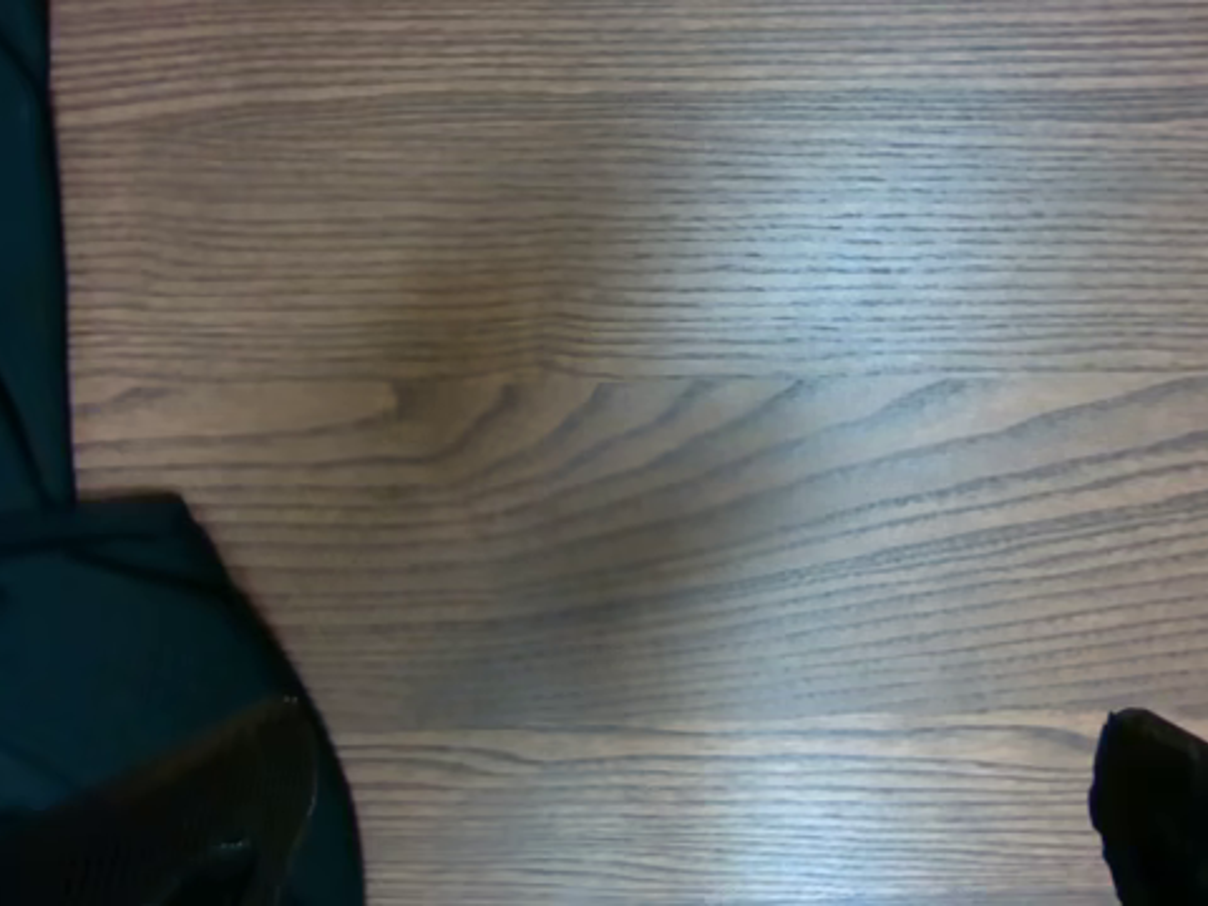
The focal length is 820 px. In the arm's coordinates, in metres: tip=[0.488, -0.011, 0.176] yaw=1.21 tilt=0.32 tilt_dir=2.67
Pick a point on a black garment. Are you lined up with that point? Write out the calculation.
Black garment: at (86, 645)
Going straight down, the gripper lands at: (685, 479)
Error right in the picture ≈ -0.195 m
Error up in the picture ≈ -0.054 m
Picture right, in the arm's axes = (cos(yaw), sin(yaw)) = (cos(1.21), sin(1.21)) = (0.353, 0.936)
Picture up, in the arm's axes = (-sin(yaw), cos(yaw)) = (-0.936, 0.353)
Move = error right · picture right + error up · picture up = -0.195 · (0.353, 0.936) + (-0.054) · (-0.936, 0.353) = (-0.018, -0.202) m
Target = tip + move = (0.488, -0.011) + (-0.018, -0.202) = (0.470, -0.213) m
Length of the move = √((-0.018)² + (-0.202)²) = 0.203 m
Lined up (within 0.02 m)? 0.203 ≥ 0.02, so no
